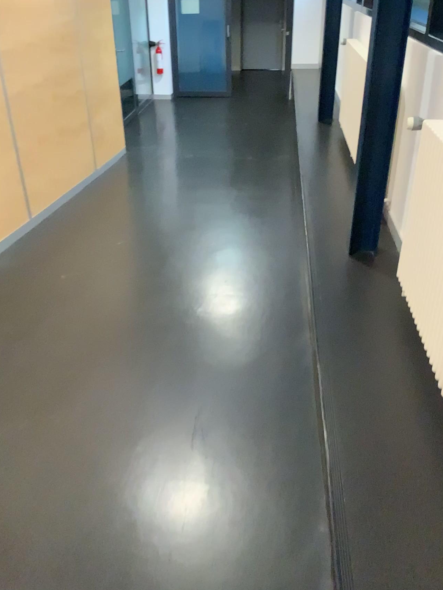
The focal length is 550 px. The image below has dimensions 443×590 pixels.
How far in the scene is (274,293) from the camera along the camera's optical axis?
3144mm

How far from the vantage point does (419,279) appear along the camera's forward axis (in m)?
2.24

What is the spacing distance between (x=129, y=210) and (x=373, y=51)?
8.06 feet

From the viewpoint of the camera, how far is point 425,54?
8.45 ft

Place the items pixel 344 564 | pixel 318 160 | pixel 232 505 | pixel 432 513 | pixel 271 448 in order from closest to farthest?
pixel 344 564
pixel 432 513
pixel 232 505
pixel 271 448
pixel 318 160

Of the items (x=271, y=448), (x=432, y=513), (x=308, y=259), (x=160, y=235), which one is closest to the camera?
(x=432, y=513)

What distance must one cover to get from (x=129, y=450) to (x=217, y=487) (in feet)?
1.20

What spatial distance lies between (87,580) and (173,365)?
3.56 ft

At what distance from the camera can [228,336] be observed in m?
2.72

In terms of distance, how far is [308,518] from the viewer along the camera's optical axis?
170 centimetres

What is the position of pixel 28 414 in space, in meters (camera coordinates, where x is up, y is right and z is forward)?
(-0.47, -0.76, 2.19)

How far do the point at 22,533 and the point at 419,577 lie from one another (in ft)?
3.72

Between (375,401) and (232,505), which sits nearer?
(232,505)

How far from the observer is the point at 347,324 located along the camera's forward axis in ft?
8.31

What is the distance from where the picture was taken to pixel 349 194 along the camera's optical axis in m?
3.95

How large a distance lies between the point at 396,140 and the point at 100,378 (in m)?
1.88

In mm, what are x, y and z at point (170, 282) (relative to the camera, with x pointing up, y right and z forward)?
(75, -303, 3315)

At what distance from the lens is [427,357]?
2229 mm

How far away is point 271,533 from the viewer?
165cm

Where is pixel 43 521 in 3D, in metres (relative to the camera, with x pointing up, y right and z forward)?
(-0.69, -0.54, 1.71)

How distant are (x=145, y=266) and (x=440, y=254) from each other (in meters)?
1.95

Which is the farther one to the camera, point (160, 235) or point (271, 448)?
point (160, 235)

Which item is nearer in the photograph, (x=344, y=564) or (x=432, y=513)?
(x=344, y=564)
